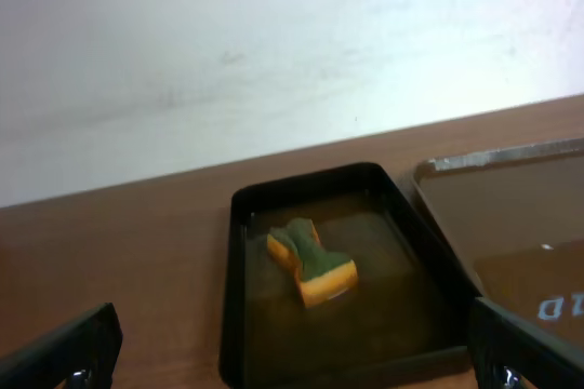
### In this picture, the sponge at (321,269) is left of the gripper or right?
My answer: right.

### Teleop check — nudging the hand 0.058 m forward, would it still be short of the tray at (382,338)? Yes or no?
yes

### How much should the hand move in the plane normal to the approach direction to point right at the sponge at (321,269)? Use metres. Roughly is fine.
Move 0.02 m right and 0.13 m down.

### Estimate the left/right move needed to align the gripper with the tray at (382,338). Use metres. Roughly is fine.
It comes to 0.07 m right.

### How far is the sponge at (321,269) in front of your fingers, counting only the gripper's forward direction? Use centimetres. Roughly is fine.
It's 18 cm.

